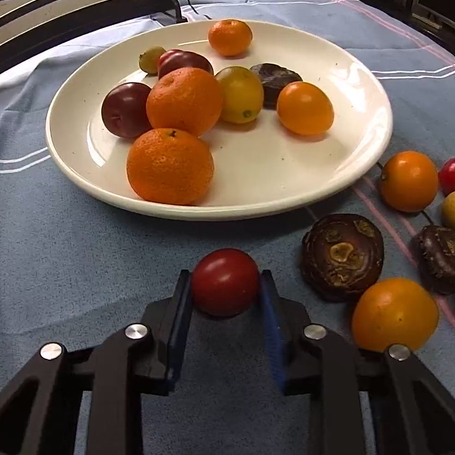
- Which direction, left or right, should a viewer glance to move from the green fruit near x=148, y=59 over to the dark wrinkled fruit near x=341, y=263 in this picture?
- Right.
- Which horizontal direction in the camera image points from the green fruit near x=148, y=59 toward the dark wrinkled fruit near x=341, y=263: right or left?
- Right.
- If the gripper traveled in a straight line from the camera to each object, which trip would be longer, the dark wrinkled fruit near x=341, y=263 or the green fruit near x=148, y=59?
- The green fruit.
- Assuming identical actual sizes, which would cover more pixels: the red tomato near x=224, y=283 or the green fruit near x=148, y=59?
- The red tomato.
